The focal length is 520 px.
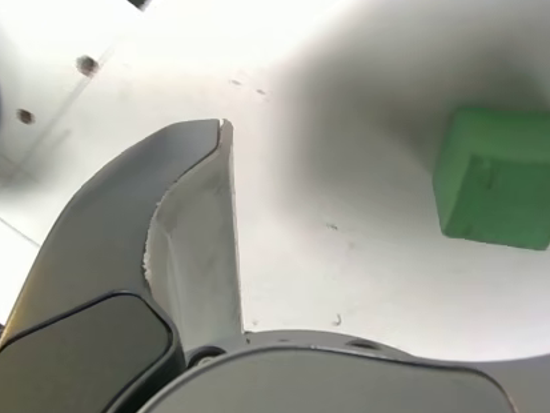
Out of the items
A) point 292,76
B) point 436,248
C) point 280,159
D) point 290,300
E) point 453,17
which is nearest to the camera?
point 453,17

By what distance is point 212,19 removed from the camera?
0.682 feet

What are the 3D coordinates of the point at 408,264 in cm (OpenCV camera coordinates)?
(6.9, 3.0, 28.1)

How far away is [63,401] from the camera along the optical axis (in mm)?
61

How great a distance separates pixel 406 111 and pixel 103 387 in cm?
18.9

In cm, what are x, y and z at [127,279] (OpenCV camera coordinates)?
(-2.2, 1.1, 7.6)

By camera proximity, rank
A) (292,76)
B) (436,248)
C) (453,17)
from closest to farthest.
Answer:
(453,17) → (292,76) → (436,248)

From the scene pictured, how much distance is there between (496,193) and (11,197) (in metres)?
0.25

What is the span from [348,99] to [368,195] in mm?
53

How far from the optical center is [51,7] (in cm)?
21.3

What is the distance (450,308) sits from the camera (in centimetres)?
29.8

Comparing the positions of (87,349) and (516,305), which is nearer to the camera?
(87,349)

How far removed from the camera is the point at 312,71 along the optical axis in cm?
21.7

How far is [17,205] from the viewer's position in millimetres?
295

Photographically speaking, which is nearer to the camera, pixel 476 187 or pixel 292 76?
pixel 476 187

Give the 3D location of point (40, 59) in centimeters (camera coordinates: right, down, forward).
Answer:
(-10.9, -6.9, 23.0)

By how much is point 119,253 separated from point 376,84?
0.538 ft

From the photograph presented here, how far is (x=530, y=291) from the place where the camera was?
0.28m

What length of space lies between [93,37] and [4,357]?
0.19 meters

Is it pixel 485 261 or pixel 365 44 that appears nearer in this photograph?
pixel 365 44

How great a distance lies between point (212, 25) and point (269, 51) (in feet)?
0.09

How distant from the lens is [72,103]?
0.24 meters

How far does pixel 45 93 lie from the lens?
0.794ft
